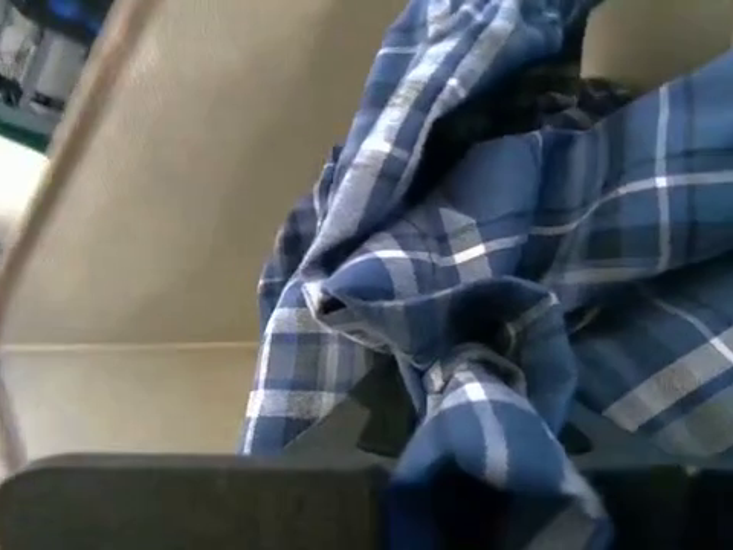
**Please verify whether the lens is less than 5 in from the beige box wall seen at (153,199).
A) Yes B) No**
B) No

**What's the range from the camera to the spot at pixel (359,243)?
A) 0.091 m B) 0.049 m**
A) 0.091 m

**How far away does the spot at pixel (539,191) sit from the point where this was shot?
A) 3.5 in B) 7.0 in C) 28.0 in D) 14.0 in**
A) 3.5 in

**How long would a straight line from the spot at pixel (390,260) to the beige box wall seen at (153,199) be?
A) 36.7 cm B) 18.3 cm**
B) 18.3 cm

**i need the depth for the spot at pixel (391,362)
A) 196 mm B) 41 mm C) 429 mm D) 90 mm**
D) 90 mm

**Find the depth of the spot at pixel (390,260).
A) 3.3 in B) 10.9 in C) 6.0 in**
A) 3.3 in

